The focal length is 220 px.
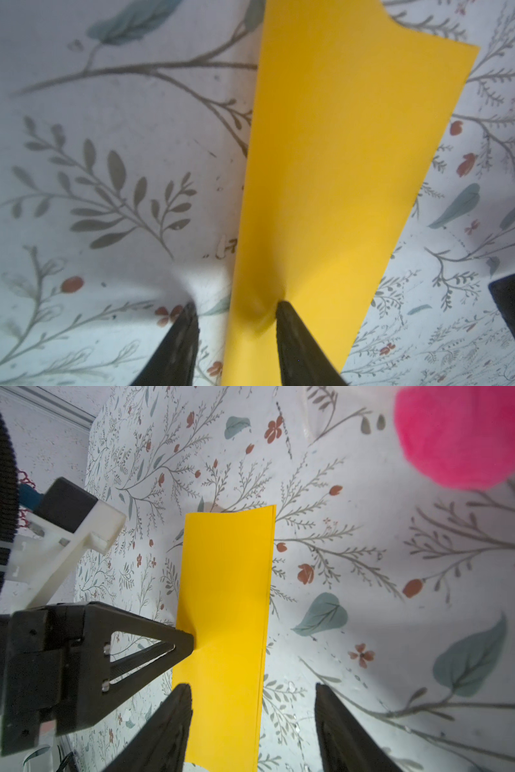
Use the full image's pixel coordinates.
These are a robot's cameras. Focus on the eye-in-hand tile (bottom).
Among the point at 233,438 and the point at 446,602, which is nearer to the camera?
the point at 446,602

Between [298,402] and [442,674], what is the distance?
0.16m

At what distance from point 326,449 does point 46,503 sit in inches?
7.06

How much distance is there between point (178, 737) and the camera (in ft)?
0.27

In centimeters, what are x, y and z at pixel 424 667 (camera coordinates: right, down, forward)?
(7.0, 3.5, 9.4)

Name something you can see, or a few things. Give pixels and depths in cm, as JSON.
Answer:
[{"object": "paper", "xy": [226, 603], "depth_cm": 17.1}]

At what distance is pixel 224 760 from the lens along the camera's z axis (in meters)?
0.17

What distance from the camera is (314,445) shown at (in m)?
0.13

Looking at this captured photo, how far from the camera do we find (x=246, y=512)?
164mm

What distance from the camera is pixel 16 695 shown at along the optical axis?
4.02 inches

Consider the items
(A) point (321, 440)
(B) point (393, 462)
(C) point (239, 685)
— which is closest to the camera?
(B) point (393, 462)

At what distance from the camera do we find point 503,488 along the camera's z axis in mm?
81

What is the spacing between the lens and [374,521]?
10.8 centimetres

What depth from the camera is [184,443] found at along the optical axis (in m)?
0.23

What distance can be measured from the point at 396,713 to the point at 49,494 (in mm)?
230

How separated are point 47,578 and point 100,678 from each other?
68 mm

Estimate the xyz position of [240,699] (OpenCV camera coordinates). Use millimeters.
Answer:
(-13, 82, 159)

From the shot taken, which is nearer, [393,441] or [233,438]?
[393,441]
